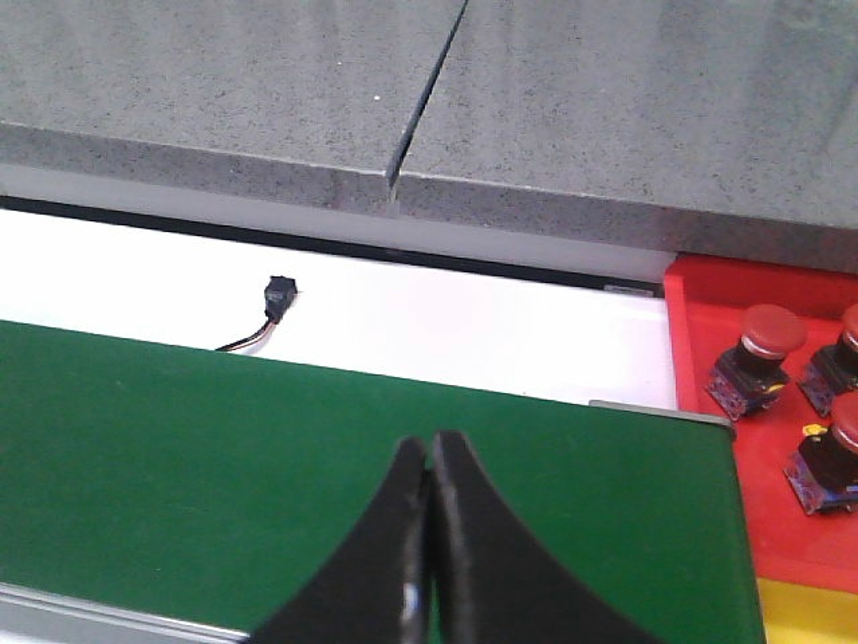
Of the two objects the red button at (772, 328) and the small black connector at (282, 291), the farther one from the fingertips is the small black connector.
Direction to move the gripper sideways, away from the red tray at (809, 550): left.
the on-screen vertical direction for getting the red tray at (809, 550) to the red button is up
